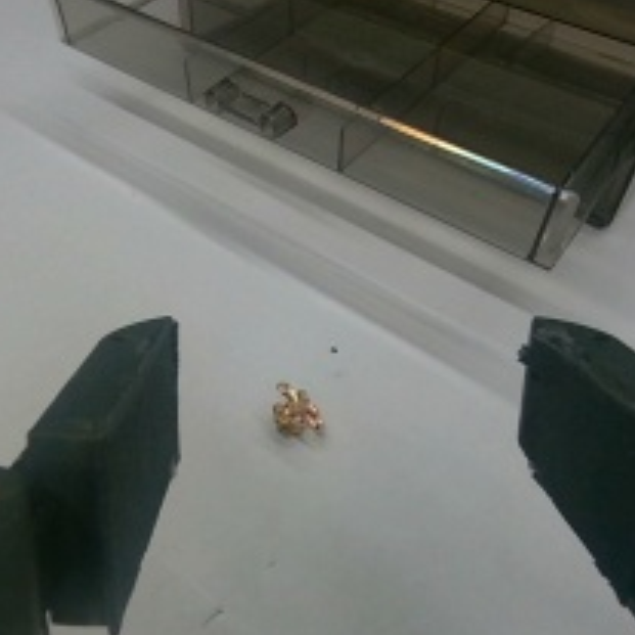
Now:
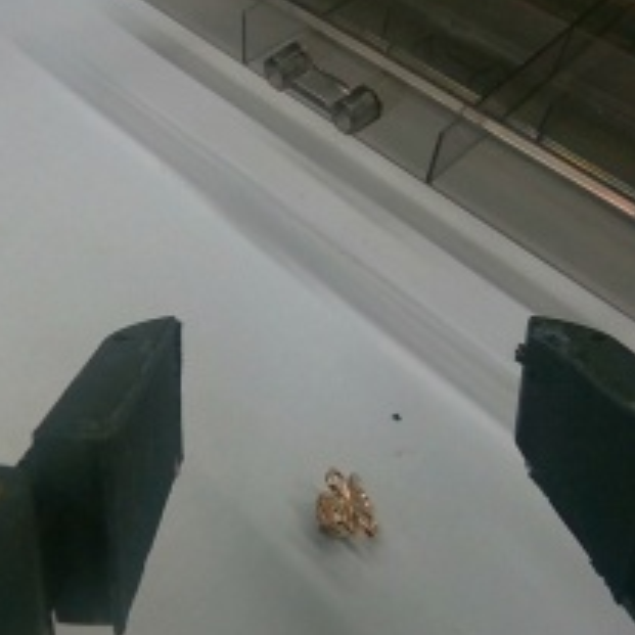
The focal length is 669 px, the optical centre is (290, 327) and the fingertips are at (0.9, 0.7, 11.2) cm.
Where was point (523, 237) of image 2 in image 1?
[415, 201]
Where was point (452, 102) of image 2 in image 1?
[348, 104]
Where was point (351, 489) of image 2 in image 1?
[299, 397]
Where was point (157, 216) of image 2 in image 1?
[133, 228]
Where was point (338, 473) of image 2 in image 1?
[288, 384]
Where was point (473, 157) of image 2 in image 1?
[376, 154]
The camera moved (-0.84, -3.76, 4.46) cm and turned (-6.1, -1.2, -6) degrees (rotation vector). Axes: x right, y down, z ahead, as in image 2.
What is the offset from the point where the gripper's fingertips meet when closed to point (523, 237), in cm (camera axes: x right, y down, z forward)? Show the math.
Match in image 1: (415, 201)
Lens distortion: small
With the camera's turn undone = (415, 201) rotated by (6.1, 1.2, 6) degrees = (450, 140)
Disparity in y = 140 - 237 = -97 px
Pixels from centre = 140 - 327 = -187 px
Depth = (focal length * move down - pixels from centre * move ahead) / disparity = (669 * (-3.76) - (-187) * 4.46) / (-97) = (-2515.44 - (-834.02)) / (-97) = -1681.42 / (-97) = 17.3 cm
Right of the camera = (x - centre x) * depth / focal length = (523 - 290) * 17.3 / 669 = 6.0 cm
Down from the camera = (y - centre y) * depth / focal length = (237 - 327) * 17.3 / 669 = -2.3 cm
From the fingertips = (right, down, depth) - fingertips = (6.0, -2.3, 17.3) - (0.9, 0.7, 11.2) = (5.1, -3.0, 6.1) cm
Between the fingers? no
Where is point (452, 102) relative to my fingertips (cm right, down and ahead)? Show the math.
Match in image 1: (348, 104)
Lens distortion: small
With the camera's turn undone = (348, 104) rotated by (6.1, 1.2, 6) degrees = (393, 30)
Disparity in y = 30 - 102 = -72 px
Pixels from centre = 30 - 327 = -297 px
Depth = (focal length * move down - pixels from centre * move ahead) / disparity = (669 * (-3.76) - (-297) * 4.46) / (-72) = (-2515.44 - (-1324.62)) / (-72) = -1190.82 / (-72) = 16.5 cm
Right of the camera = (x - centre x) * depth / focal length = (452 - 290) * 16.5 / 669 = 4.0 cm
Down from the camera = (y - centre y) * depth / focal length = (102 - 327) * 16.5 / 669 = -5.5 cm
From the fingertips = (right, down, depth) - fingertips = (4.0, -5.5, 16.5) - (0.9, 0.7, 11.2) = (3.1, -6.2, 5.3) cm
Between the fingers? no
